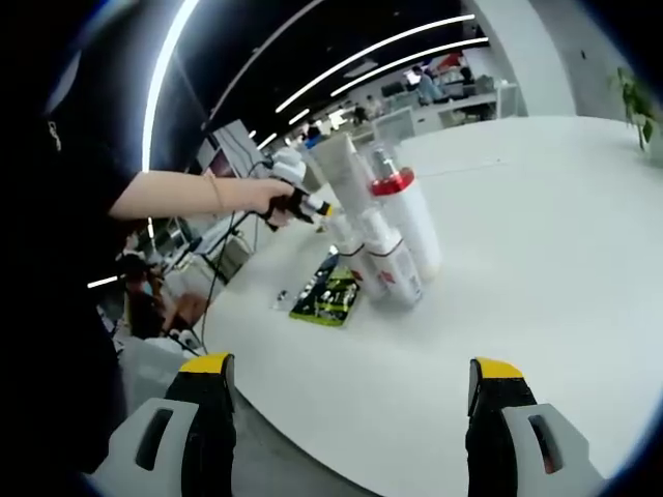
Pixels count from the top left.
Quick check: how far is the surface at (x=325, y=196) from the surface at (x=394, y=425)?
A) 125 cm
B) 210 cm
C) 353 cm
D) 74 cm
D) 74 cm
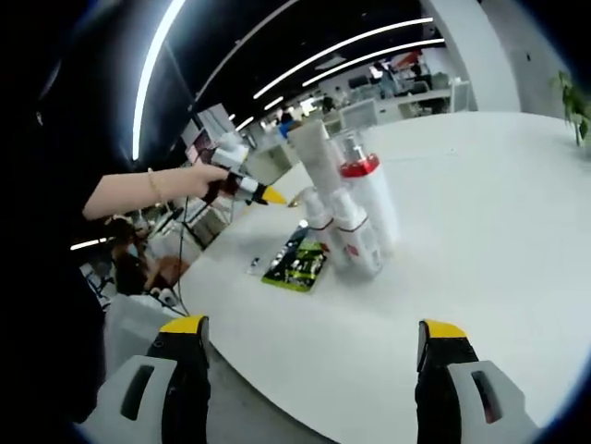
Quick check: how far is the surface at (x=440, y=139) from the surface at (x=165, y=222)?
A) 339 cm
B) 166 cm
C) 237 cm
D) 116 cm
B) 166 cm
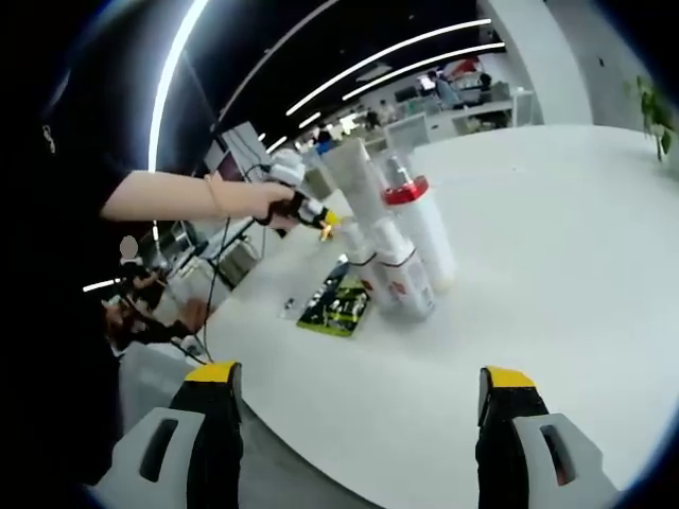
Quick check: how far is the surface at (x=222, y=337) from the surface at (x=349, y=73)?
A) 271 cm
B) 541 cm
B) 541 cm
